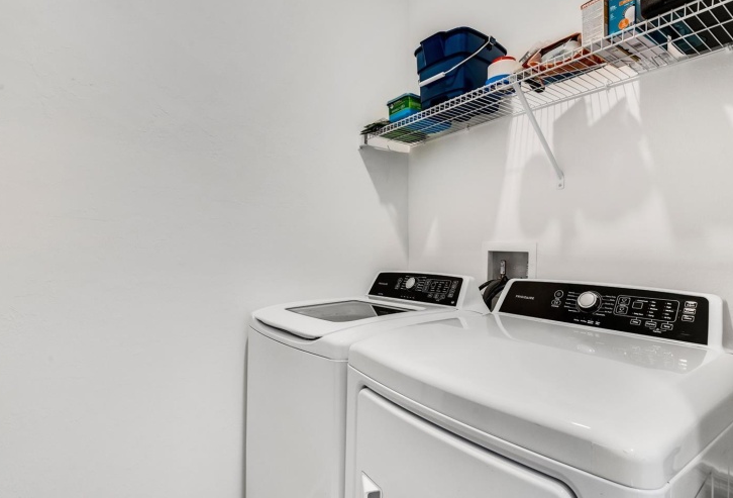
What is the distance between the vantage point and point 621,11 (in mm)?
936

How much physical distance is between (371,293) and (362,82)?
38.1 inches

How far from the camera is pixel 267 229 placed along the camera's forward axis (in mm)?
1519

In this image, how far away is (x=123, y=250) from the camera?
125 cm

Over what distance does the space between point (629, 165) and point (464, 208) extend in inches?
25.5

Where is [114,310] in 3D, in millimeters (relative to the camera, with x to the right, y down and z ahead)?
(-767, 188, 1240)

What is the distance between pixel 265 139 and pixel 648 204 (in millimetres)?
1317

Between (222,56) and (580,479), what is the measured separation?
157cm

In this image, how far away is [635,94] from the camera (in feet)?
3.79

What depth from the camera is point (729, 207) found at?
976 millimetres

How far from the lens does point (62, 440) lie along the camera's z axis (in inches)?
46.2

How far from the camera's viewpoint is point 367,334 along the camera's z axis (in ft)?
3.27

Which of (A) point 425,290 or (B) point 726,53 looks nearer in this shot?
(B) point 726,53

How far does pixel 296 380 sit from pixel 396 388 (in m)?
0.42

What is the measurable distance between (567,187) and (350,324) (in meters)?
0.89

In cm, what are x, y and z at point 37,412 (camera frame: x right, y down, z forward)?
(-91, 46, 114)

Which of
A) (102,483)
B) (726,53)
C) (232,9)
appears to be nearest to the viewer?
(726,53)

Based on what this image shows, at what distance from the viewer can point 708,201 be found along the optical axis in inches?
39.9

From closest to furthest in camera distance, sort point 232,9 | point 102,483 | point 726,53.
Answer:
point 726,53 → point 102,483 → point 232,9

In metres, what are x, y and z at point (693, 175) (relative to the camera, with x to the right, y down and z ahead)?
(0.90, -0.20, 1.04)

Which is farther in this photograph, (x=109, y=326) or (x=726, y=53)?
(x=109, y=326)

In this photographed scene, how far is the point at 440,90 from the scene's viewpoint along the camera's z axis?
1.45m

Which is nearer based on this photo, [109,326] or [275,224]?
[109,326]
